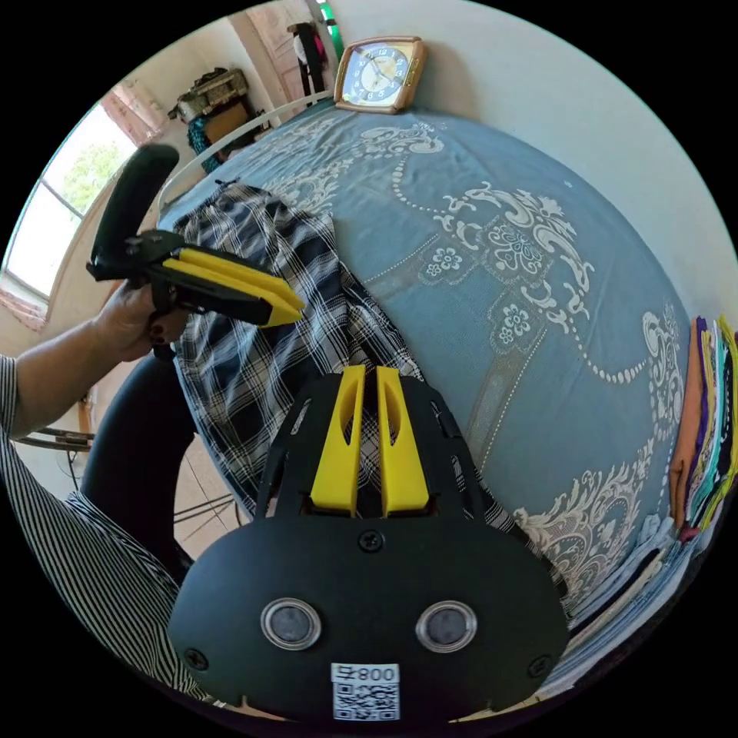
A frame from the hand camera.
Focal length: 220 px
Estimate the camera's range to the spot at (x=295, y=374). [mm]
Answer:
The depth is 289 mm.
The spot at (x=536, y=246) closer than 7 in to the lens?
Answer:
no
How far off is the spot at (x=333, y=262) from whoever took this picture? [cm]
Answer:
That's 31.9 cm.
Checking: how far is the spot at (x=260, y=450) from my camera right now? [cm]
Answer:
Close to 27.0 cm.
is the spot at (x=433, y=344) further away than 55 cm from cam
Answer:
no
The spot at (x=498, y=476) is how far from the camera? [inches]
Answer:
Roughly 9.4 in from the viewpoint.
